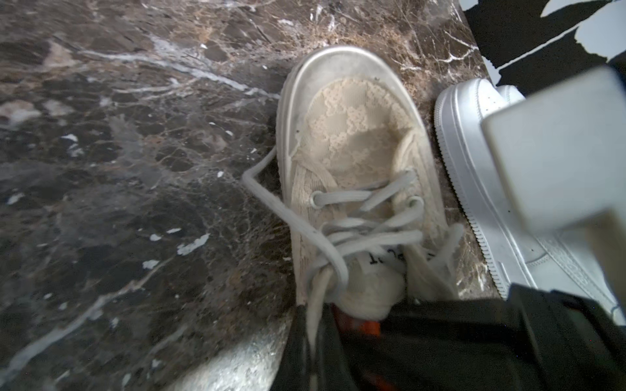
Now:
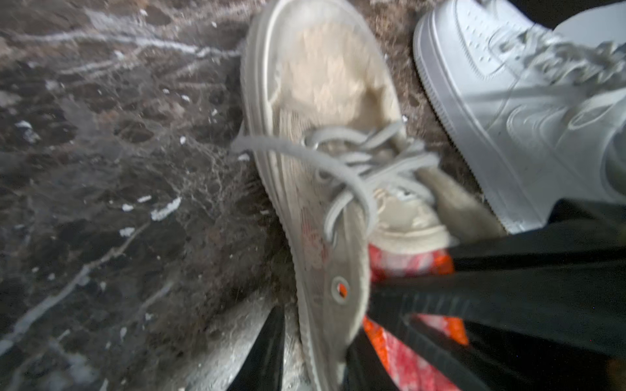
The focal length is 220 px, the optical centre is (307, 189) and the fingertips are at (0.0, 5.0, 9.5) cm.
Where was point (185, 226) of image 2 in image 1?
[208, 264]
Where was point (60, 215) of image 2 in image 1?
[86, 238]
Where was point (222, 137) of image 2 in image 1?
[257, 176]
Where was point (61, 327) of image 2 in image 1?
[61, 367]
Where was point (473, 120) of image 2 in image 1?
[484, 193]
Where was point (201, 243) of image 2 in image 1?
[222, 285]
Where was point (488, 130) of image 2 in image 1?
[498, 206]
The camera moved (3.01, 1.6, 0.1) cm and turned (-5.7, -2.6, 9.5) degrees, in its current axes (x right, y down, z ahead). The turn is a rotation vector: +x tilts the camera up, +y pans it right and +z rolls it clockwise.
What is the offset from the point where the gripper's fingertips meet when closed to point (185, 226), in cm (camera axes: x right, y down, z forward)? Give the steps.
In image 1: (208, 264)
Lens distortion: small
With the camera's turn undone = (208, 264) rotated by (5.7, 2.6, -9.5) degrees = (234, 253)
Disparity in x = 234 - 185 = 49 px
Pixels from centre = 234 - 307 = -73 px
Depth = (focal length · move right - pixels from centre · move ahead) / disparity = (220 · 3.01 - (-73) · 0.1) / 49 = (662.2 - (-7.3)) / 49 = 669.5 / 49 = 13.7 cm
Right of the camera ≈ -7.6 cm
Down from the camera ≈ 2.1 cm
From the fingertips = (right, down, depth) - fingertips = (-7.6, 2.1, 13.7) - (0.0, 5.0, 9.5) = (-7.6, -2.9, 4.2) cm
Between the fingers? no
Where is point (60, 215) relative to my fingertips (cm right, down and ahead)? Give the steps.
In image 1: (86, 238)
Lens distortion: small
With the camera's turn undone = (86, 238) rotated by (5.7, 2.6, -9.5) degrees = (119, 246)
Disparity in x = 119 - 60 = 59 px
Pixels from centre = 119 - 307 = -188 px
Depth = (focal length · move right - pixels from centre · move ahead) / disparity = (220 · 3.01 - (-188) · 0.1) / 59 = (662.2 - (-18.8)) / 59 = 681 / 59 = 11.5 cm
Right of the camera = (x - centre x) · depth / focal length = (60 - 307) · 11.5 / 220 = -12.9 cm
Down from the camera = (y - centre y) · depth / focal length = (215 - 189) · 11.5 / 220 = 1.4 cm
From the fingertips = (right, down, depth) - fingertips = (-12.9, 1.4, 11.5) - (0.0, 5.0, 9.5) = (-12.9, -3.6, 2.0) cm
Between the fingers? no
